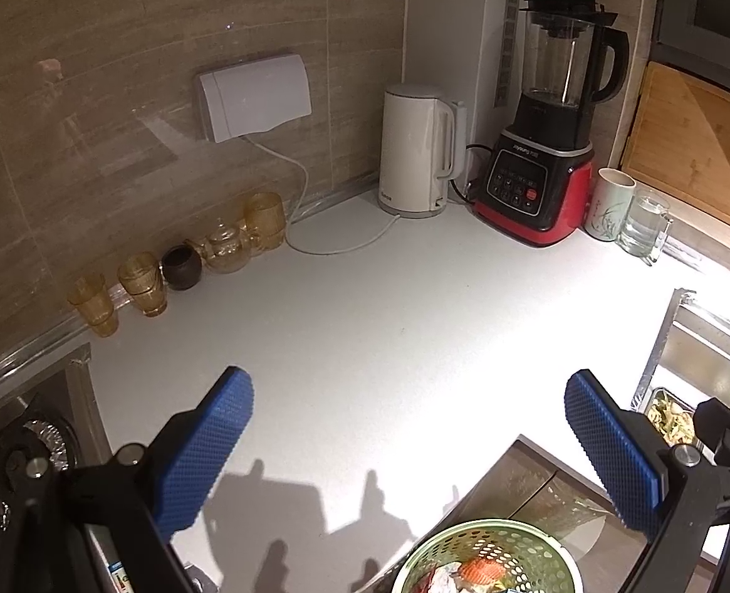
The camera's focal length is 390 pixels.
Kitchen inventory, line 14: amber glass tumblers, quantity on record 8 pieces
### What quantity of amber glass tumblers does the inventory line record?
The inventory line records 8 pieces.

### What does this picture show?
A kitchen corner with a pale countertop holding a kettle, a blender and several cups, seen between two gripper fingers with blue pads.

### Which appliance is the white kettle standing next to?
The white kettle is next to the red and black blender.

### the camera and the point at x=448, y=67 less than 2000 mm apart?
Yes.

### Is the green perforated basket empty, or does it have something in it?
It has something in it

